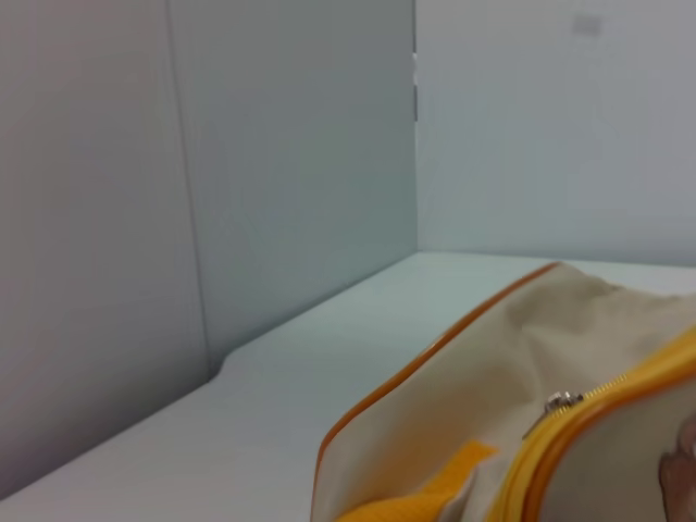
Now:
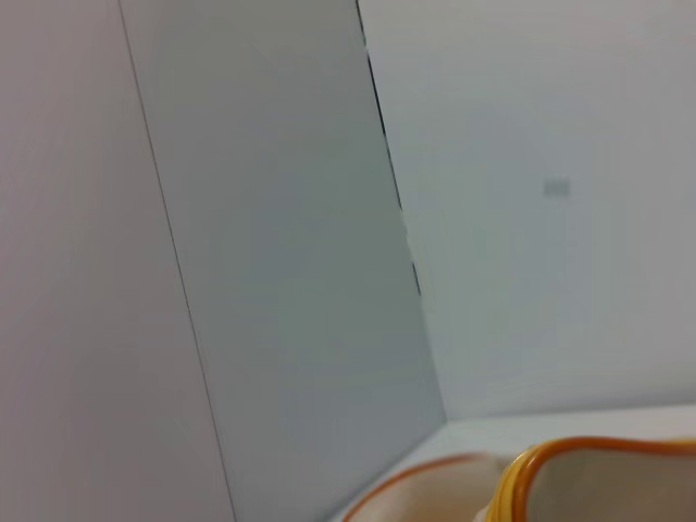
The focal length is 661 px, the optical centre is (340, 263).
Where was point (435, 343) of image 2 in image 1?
[415, 173]
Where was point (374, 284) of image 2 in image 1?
[365, 98]
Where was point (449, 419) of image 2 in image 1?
[420, 250]
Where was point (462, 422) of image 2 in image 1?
[427, 255]
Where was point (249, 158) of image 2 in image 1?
out of view
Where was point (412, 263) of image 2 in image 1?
[407, 85]
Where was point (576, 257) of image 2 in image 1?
[581, 101]
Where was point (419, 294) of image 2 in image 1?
[408, 119]
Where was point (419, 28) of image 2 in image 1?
out of view
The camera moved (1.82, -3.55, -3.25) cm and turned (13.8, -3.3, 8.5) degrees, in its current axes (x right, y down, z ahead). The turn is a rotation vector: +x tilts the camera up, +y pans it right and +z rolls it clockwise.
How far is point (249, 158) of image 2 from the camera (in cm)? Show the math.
In image 1: out of view, so can't triangulate
Depth ~ 67.3 cm
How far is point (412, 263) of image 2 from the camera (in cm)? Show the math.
In image 1: (407, 85)
Lens distortion: small
With the camera's turn undone = (407, 85) rotated by (-13.8, 3.3, -8.5) degrees = (428, 237)
Parallax in y = 237 - 263 = -26 px
Pixels from centre = 237 - 263 = -26 px
Depth = (focal length * move down - pixels from centre * move ahead) / parallax = (661 * (-3.55) - (-26) * (-3.25)) / (-26) = (-2346.55 - 84.5) / (-26) = -2431.05 / (-26) = 93.5 cm
